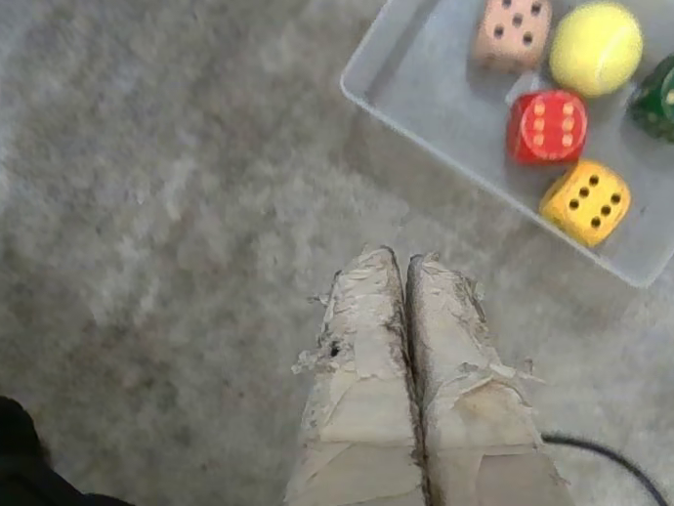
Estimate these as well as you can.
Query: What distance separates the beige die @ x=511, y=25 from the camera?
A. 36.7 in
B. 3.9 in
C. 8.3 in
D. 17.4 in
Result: D
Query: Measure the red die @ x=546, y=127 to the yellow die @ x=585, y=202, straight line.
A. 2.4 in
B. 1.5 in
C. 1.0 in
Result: A
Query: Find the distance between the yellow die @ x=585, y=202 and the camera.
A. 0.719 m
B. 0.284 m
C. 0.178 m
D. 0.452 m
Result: D
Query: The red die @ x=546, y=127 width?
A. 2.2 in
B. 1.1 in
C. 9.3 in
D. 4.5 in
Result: A
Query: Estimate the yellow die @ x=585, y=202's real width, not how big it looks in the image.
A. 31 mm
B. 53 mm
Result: B
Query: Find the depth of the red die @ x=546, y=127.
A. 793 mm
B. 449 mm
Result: B
